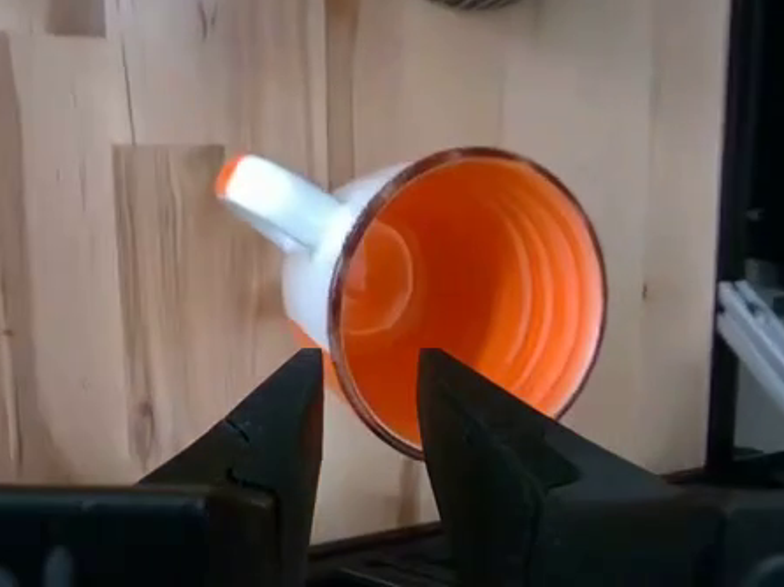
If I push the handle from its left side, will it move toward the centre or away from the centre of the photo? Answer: toward the centre
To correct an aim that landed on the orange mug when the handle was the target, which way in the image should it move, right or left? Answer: left
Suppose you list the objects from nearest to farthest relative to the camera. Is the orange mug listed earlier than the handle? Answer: no
